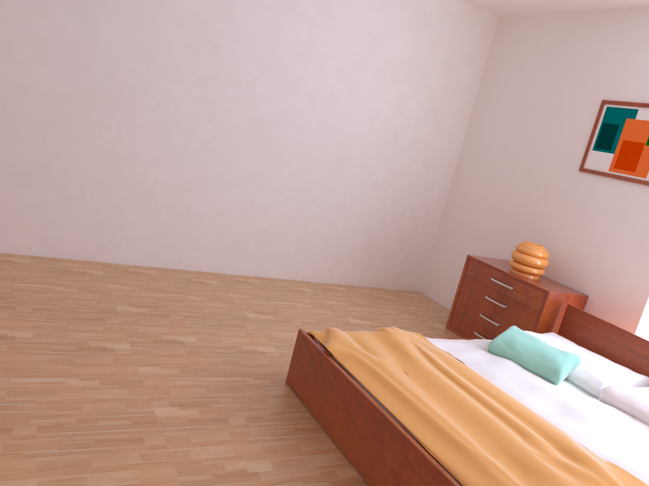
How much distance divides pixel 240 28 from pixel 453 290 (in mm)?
2842

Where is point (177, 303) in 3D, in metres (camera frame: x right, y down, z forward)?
(-0.94, 0.39, 3.59)

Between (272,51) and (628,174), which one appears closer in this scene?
(628,174)

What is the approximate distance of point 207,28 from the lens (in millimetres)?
3882

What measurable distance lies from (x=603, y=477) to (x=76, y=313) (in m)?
2.62

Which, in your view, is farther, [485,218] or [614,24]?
[485,218]

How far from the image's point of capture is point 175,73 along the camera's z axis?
3871mm

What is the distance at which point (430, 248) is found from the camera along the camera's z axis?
5.37 metres

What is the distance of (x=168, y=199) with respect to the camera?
4099 mm

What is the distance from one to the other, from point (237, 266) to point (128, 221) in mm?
922

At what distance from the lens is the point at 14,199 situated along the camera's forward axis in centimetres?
364

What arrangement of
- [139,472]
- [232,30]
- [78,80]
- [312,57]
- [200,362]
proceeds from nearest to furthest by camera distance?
[139,472], [200,362], [78,80], [232,30], [312,57]

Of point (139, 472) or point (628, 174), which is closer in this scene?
point (139, 472)

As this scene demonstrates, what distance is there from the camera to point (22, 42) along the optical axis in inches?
135

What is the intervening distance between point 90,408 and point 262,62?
2779 mm

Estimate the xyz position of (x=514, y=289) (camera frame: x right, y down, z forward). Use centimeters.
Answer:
(134, 33, 396)

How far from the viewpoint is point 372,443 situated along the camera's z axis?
86.4 inches

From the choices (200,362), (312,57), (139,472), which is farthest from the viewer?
(312,57)

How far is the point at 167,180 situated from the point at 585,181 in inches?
118

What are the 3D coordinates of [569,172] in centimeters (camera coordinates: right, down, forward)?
(181, -52, 416)

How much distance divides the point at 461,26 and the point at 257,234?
2.49m

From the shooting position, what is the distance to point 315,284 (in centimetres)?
482

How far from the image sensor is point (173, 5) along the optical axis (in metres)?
3.74
